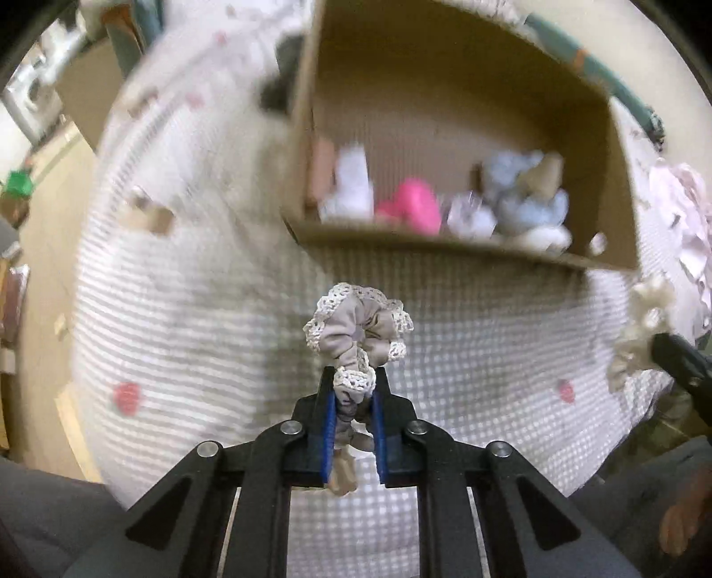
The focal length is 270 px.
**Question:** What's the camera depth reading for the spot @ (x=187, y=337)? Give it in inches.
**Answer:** About 5.7in.

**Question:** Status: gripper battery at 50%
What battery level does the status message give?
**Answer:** 50%

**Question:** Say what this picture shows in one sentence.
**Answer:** A gripper is holding a lace-trimmed piece of gathered fabric in front of an open cardboard box on a checked cloth.

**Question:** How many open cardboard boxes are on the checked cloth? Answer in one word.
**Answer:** One

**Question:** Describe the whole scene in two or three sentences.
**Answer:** A black gripper with blue pads holds a greyish-beige fabric item with white lace trim above a pale checked cloth. Beyond it is an open cardboard box with several small items inside, including something bright pink and something light blue. Other objects and fabric can be seen around the edges of the covered surface.

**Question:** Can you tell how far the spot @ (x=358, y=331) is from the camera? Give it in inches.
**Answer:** About 4.5in.

